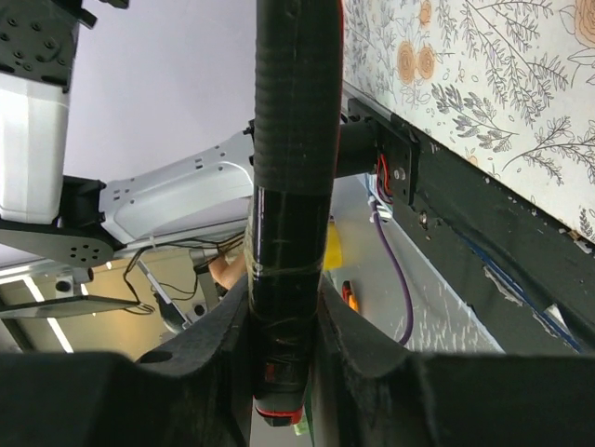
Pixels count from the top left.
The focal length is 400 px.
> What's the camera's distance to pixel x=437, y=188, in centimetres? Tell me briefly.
Along the camera's viewing axis, pixel x=437, y=188 is 38 centimetres out.
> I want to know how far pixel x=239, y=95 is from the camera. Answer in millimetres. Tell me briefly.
The z-distance from the camera to pixel x=239, y=95 is 736 millimetres.
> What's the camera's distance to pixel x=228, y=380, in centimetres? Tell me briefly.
Pixel x=228, y=380 sits 8 centimetres from the camera.
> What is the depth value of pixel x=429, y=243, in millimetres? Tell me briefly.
Along the camera's viewing axis, pixel x=429, y=243 is 408 millimetres out.
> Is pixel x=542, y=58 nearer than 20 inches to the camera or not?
Yep
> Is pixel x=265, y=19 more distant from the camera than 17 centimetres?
Nope
